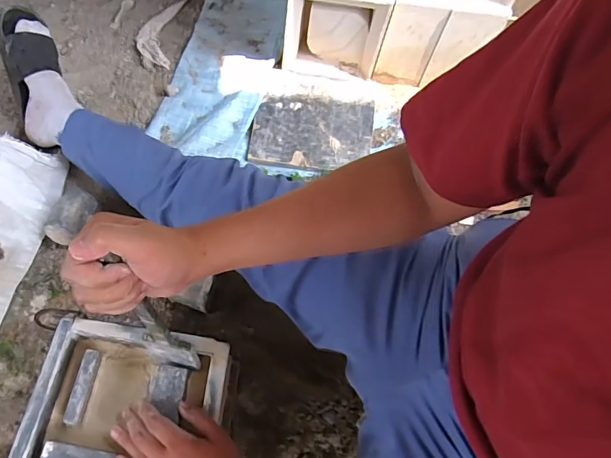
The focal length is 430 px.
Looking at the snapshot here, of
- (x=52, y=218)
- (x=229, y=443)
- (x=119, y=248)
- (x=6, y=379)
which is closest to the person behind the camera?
(x=119, y=248)

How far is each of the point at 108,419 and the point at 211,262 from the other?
0.34 m

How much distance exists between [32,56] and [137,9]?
0.40m

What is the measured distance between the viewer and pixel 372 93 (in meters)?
1.01

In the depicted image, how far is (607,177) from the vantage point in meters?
0.23

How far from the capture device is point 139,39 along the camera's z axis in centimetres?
101.6

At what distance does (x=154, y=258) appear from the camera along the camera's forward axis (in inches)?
12.53

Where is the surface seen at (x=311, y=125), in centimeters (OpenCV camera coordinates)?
(0.7, -22.4, 93.5)

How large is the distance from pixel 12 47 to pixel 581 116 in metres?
0.89

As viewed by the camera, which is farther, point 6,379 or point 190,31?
point 190,31

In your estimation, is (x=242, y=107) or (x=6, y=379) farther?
(x=242, y=107)

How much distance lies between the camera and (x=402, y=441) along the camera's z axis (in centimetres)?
43.9

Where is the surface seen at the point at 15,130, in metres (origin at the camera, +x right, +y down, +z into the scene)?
(-0.638, -0.216, 0.854)

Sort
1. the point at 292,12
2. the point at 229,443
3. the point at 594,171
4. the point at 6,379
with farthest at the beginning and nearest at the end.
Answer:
the point at 292,12
the point at 6,379
the point at 229,443
the point at 594,171

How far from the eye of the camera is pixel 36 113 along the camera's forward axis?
776mm

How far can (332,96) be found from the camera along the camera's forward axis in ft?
3.21

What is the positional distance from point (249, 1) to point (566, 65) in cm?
107.1

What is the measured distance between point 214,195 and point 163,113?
0.38 metres

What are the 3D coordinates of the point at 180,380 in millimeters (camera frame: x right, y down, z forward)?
(-163, 195, 544)

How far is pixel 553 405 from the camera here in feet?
0.90

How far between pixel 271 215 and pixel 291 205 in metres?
0.02

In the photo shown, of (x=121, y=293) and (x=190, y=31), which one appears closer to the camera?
(x=121, y=293)

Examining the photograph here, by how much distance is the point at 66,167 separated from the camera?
0.83 meters
